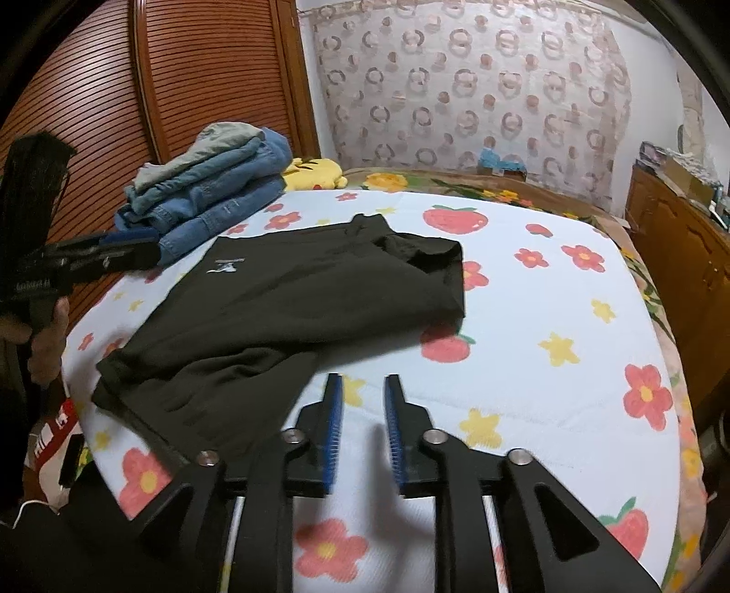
Is the surface at 478,310 set back farther from the camera than the surface at 247,414? Return JSON.
=> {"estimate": true}
Is the surface at 470,400 set back farther from the camera than the surface at 434,149? Return JSON.
=> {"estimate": false}
Is the surface at 463,481 set back farther from the camera than the surface at 372,128? Return JSON.
=> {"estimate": false}
